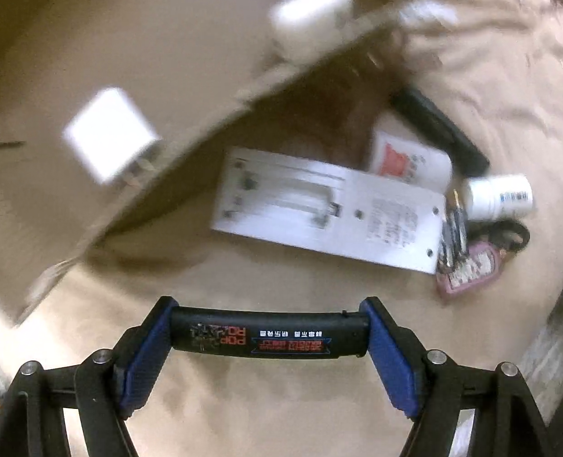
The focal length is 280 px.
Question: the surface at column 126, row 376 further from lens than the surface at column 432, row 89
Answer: Nope

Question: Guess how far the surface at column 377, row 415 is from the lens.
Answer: About 16.7 cm from the camera.

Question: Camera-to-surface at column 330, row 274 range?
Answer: The camera is 16.7 cm from the surface at column 330, row 274.

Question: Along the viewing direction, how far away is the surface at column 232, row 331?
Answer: Depth: 10.1 cm.

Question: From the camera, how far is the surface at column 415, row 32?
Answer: The camera is 14.5 cm from the surface at column 415, row 32.

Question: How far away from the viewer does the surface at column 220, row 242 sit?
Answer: The camera is 16.7 cm from the surface at column 220, row 242.

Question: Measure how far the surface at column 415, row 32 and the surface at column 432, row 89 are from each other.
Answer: It comes to 4.5 cm.

